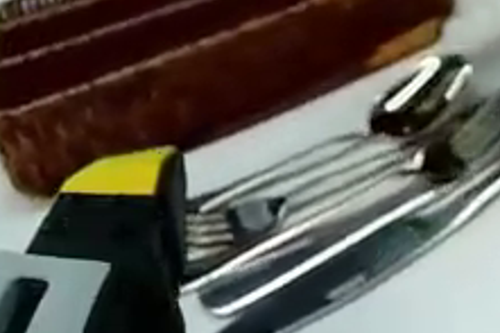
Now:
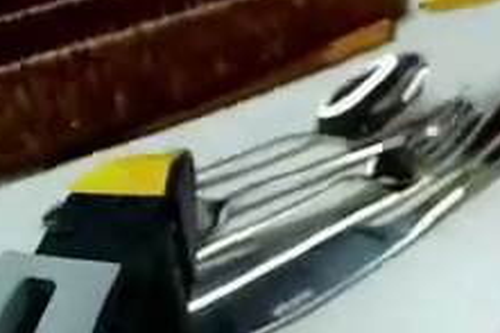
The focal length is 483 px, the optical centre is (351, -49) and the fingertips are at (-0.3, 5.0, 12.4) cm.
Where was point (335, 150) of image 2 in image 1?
[385, 148]
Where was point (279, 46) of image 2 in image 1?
[331, 52]
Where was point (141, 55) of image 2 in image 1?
[202, 69]
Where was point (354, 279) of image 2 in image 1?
[401, 266]
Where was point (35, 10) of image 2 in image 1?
[98, 32]
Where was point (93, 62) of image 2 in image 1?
[157, 79]
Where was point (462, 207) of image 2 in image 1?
out of view
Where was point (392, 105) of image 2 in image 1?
[436, 104]
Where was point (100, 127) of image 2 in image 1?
[166, 139]
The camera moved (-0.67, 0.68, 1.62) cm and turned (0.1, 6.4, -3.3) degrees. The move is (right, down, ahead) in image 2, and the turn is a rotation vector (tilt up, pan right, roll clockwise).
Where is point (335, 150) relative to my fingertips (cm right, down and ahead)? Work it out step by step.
Match in image 1: (385, 148)
Lens distortion: too large to triangulate
Estimated depth ≈ 21.4 cm
Right of the camera ≈ -0.8 cm
Down from the camera ≈ 9.4 cm
From the fingertips = (right, down, depth) − fingertips = (-0.8, 9.4, 21.4) − (-0.3, 5.0, 12.4) = (-0.5, 4.4, 9.0) cm
Between the fingers? no
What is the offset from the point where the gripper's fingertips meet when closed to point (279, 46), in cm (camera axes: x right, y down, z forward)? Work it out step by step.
Match in image 1: (331, 52)
Lens distortion: small
Corrected for the turn = (331, 52) rotated by (-0.1, -6.4, 3.3) degrees = (271, 51)
Disparity in x = 271 − 279 = -8 px, too small to triangulate
Estimated depth ≈ 28.2 cm
Right of the camera ≈ -4.3 cm
Down from the camera ≈ 5.7 cm
From the fingertips = (right, down, depth) − fingertips = (-4.3, 5.7, 28.2) − (-0.3, 5.0, 12.4) = (-4.0, 0.7, 15.8) cm
Between the fingers? no
